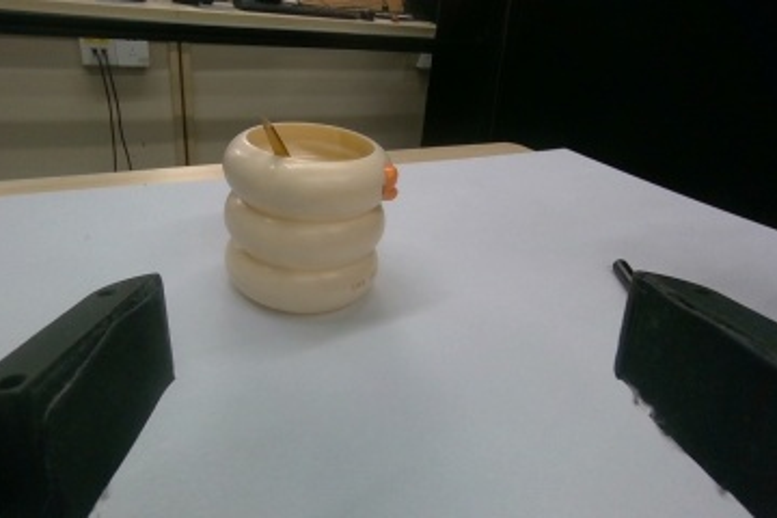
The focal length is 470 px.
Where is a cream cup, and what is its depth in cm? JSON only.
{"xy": [305, 216], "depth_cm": 25.5}
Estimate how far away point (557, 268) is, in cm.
38.2
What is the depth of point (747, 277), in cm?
40.5
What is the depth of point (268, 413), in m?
0.226
